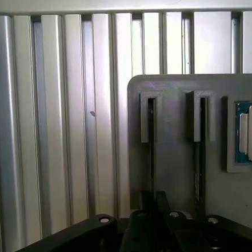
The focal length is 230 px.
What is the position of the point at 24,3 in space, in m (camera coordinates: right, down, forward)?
(-0.080, -0.097, 0.182)

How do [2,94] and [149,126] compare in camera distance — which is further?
[2,94]

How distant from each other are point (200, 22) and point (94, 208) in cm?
17.6

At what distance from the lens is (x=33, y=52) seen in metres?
0.19

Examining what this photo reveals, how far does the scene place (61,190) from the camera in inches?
7.39

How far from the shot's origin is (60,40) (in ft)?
0.60

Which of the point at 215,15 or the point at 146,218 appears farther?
the point at 215,15

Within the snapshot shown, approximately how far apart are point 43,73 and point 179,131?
11.9cm

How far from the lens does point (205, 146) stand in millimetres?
153

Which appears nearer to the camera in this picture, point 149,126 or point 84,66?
point 149,126

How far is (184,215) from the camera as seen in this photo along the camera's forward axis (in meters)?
0.11

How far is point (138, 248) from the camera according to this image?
0.08 metres

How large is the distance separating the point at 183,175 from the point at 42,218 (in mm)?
123

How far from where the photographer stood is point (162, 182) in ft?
0.58

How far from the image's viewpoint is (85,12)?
18.1cm

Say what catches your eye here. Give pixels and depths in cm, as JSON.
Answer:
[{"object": "dark-edged ram stick", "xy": [151, 150], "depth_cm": 17.0}, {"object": "grey slotted holder plate", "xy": [175, 162], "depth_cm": 17.5}]

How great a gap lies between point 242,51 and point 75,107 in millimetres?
143

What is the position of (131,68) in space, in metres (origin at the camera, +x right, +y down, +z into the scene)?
(0.005, -0.046, 0.182)
